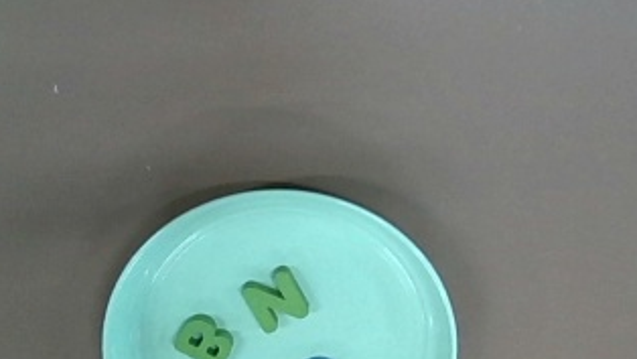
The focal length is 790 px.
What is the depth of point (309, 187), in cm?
43.7
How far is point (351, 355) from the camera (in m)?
0.466
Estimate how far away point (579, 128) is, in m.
0.430
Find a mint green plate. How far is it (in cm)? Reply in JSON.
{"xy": [380, 319], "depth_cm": 45.9}
